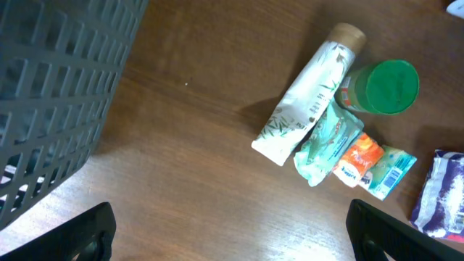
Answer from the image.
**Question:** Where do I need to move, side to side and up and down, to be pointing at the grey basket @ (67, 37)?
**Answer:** left: 12.1 cm and up: 5.9 cm

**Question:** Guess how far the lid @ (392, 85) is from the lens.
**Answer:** approximately 27.9 cm

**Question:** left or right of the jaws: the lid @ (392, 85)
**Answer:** right

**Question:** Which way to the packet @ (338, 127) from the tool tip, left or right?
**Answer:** right

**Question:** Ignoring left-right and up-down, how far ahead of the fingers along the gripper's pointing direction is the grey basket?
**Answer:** approximately 11.3 cm

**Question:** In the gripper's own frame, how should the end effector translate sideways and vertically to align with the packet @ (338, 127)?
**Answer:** right: 15.0 cm and down: 6.8 cm

